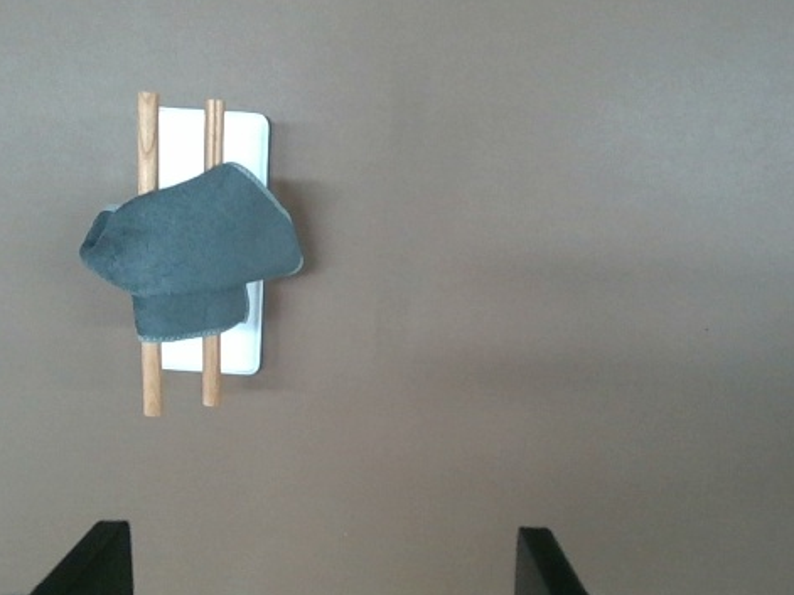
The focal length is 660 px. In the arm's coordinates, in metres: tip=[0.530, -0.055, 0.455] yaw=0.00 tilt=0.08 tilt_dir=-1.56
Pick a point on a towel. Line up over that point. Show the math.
Towel: pixel (184, 245)
Going straight down, the gripper lands at: (356, 301)
Gap right in the picture ≈ -0.119 m
Gap up in the picture ≈ 0.063 m
Picture right, in the arm's axes = (cos(yaw), sin(yaw)) = (cos(0.00), sin(0.00)) = (1.000, 0.000)
Picture up, in the arm's axes = (-sin(yaw), cos(yaw)) = (0.000, 1.000)
Move = gap right × picture right + gap up × picture up = -0.119 × (1.000, 0.000) + 0.063 × (0.000, 1.000) = (-0.119, 0.063) m
New position = tip + move = (0.530, -0.055) + (-0.119, 0.063) = (0.411, 0.008) m
Length of the move = √((-0.119)² + 0.063²) = 0.135 m
Lined up before the move (within 0.02 m)? 0.135 ≥ 0.02, so no
